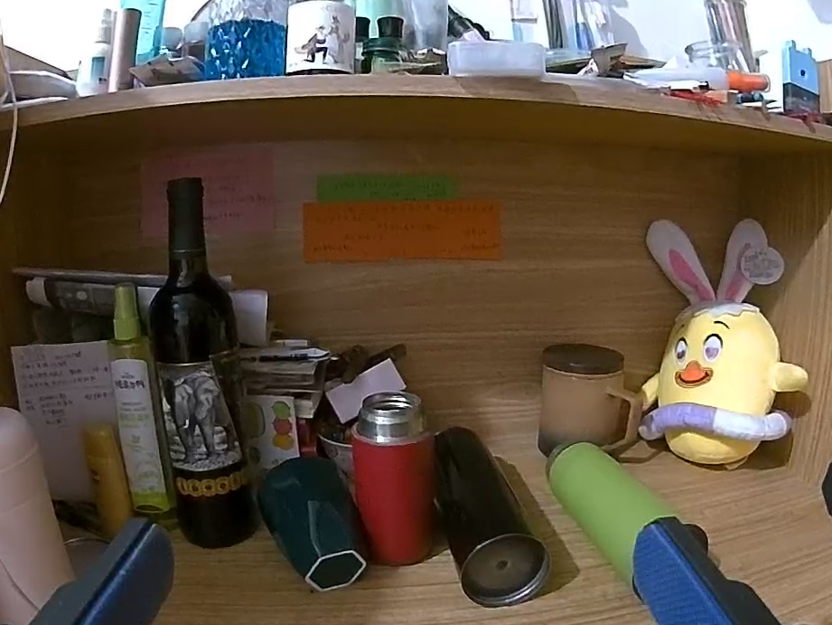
- If you traced a finger across the picture starting from its left side, would it hit the red cup at [392, 443] after the wine bottle at [191, 313]?
A) no
B) yes
- B) yes
- Suppose a bug flipped the camera feed horizontally. Would the wine bottle at [191, 313] then show up to the left or right of the red cup at [392, 443]?
A) left
B) right
- B) right
